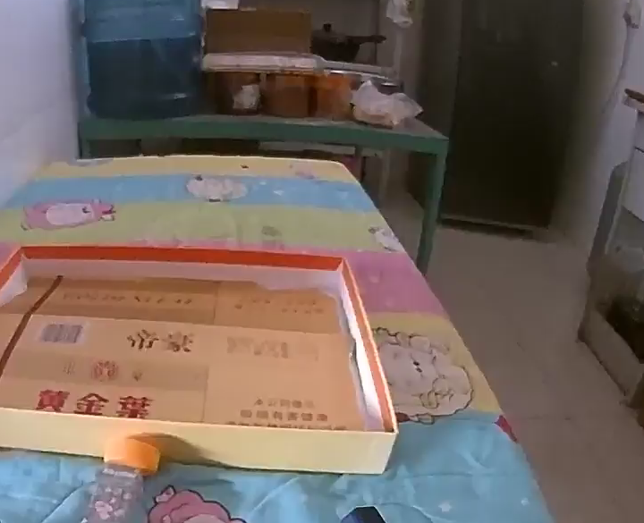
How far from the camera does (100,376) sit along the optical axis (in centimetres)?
34.7

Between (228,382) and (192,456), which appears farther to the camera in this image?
(228,382)

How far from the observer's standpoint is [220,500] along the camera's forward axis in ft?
0.900

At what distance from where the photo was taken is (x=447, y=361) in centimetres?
43.3

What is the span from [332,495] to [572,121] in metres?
2.433

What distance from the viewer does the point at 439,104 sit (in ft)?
7.146

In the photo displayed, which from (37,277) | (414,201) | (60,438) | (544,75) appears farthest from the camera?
(414,201)

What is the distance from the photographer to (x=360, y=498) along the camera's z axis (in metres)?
0.293

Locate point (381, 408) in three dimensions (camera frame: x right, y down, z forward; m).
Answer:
(0.039, 0.088, 0.334)

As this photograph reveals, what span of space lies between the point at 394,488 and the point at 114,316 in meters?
0.253

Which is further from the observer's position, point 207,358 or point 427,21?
point 427,21

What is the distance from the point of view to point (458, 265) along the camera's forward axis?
6.403 feet

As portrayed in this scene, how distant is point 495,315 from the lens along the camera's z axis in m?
1.661

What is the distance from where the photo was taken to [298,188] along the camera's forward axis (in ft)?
2.568

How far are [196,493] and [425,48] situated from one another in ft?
7.431

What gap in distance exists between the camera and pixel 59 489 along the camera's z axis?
0.849 ft

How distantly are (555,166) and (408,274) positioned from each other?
1999mm

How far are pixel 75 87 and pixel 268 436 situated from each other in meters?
1.016

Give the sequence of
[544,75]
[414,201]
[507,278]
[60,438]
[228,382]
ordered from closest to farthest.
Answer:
[60,438]
[228,382]
[507,278]
[544,75]
[414,201]

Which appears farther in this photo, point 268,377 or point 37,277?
point 37,277

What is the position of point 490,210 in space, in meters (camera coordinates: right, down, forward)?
(0.734, -0.237, 2.313)

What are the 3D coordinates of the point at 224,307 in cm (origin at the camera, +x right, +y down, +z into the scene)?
(-8.1, 3.8, 45.1)

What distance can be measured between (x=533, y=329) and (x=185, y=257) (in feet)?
4.579
